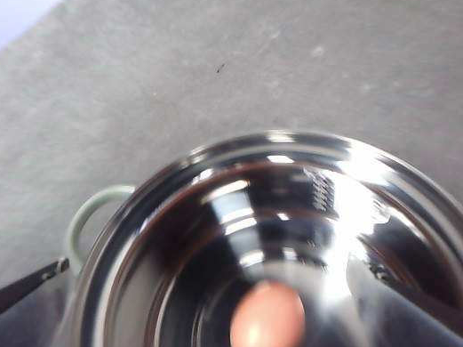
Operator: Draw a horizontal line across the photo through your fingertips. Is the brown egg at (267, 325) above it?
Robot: No.
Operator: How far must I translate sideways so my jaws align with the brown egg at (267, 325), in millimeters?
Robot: 34mm to the right.
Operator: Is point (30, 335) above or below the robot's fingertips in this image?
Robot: Below.
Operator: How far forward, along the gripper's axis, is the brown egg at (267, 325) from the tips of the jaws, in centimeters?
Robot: 9.2cm.
